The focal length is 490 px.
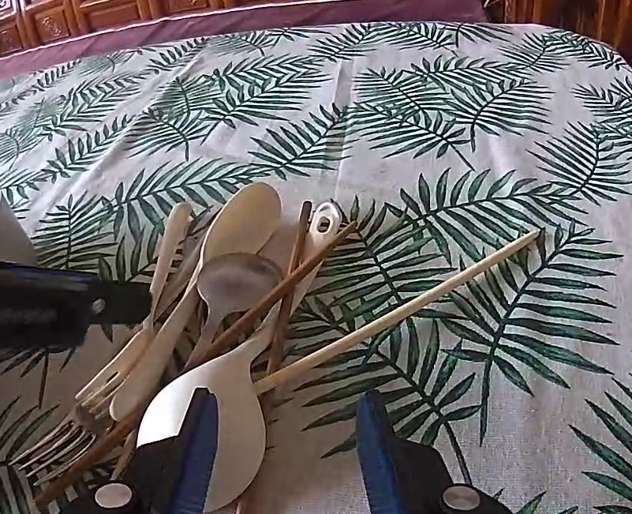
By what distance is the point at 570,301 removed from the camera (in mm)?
223

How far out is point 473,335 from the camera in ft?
0.709

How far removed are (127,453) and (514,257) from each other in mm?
216

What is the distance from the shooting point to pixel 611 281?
0.228 meters

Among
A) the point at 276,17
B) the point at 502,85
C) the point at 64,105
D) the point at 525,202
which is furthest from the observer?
the point at 276,17

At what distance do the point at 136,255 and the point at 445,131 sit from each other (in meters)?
0.233

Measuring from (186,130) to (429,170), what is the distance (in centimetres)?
20.6

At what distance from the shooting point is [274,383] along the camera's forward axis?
19.8 cm

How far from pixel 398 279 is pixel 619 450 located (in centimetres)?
13.8

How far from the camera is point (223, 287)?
24.7 cm

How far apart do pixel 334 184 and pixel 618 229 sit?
18.4cm

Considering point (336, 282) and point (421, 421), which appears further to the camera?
point (336, 282)

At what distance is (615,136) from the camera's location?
0.329 metres

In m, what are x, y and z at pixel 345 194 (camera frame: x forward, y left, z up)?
(0.301, -0.019, 0.039)

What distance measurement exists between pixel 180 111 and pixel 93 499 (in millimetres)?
402

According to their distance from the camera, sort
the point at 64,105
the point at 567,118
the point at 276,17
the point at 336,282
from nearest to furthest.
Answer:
1. the point at 336,282
2. the point at 567,118
3. the point at 64,105
4. the point at 276,17

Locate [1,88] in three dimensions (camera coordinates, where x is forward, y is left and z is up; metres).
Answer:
(0.619, 0.490, 0.275)

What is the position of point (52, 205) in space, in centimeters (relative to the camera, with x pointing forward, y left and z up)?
(33.9, 20.5, 4.3)

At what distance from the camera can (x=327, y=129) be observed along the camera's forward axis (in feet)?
1.188

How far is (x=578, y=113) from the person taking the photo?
35.7 cm

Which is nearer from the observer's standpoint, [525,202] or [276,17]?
[525,202]

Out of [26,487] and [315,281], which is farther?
[315,281]

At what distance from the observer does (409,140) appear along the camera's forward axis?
339 mm
